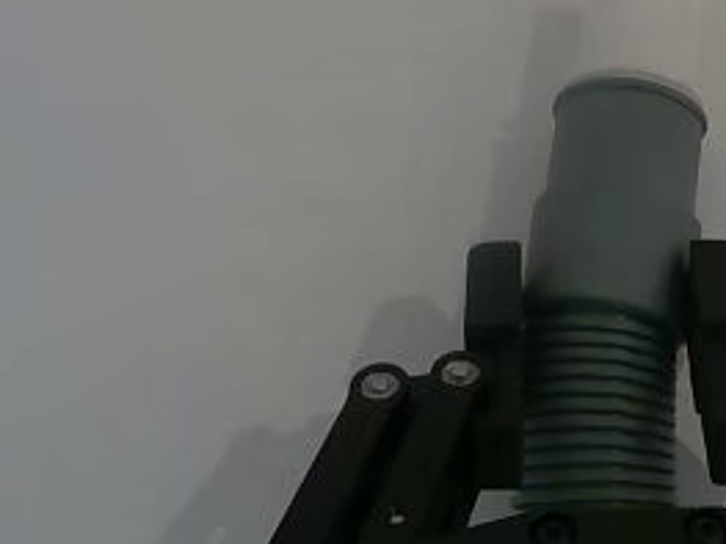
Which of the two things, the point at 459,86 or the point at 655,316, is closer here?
the point at 655,316

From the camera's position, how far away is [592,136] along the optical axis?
0.543 ft

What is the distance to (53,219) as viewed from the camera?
0.680 feet

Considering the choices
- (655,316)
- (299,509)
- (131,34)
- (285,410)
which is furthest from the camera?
(131,34)

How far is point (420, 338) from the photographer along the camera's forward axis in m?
0.19

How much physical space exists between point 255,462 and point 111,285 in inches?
1.64

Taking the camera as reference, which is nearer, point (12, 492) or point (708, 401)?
point (708, 401)

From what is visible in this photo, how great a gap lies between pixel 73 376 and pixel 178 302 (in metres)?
0.02

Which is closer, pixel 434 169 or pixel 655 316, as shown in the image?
pixel 655 316

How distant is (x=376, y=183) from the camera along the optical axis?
199 mm

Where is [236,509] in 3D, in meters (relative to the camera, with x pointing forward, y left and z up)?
(0.183, 0.019, -0.037)

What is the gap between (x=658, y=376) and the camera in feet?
0.51

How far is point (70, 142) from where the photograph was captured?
21.3cm

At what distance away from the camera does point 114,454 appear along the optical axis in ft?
0.62

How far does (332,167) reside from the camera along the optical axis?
0.20 metres

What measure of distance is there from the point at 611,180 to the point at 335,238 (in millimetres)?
55

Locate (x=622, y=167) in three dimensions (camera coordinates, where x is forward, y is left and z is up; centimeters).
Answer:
(16.2, -4.0, 1.6)

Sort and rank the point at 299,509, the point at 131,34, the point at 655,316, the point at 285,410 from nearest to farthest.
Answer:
the point at 299,509
the point at 655,316
the point at 285,410
the point at 131,34

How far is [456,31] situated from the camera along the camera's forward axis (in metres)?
0.21

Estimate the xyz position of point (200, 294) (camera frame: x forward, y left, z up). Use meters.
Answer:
(0.197, 0.027, -0.003)

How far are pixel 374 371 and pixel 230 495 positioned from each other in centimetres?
4.6

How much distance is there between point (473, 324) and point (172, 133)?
0.08 m
